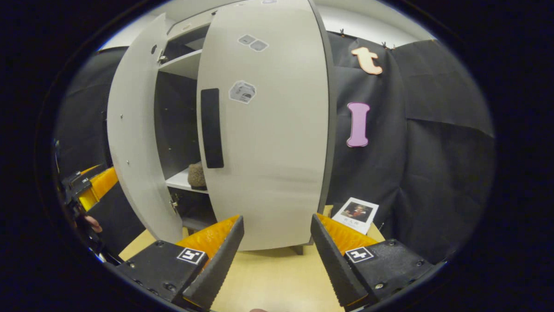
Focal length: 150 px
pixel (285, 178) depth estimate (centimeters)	30
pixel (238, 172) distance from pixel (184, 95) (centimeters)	50
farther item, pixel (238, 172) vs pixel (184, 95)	pixel (184, 95)
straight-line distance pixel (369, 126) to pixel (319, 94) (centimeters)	75
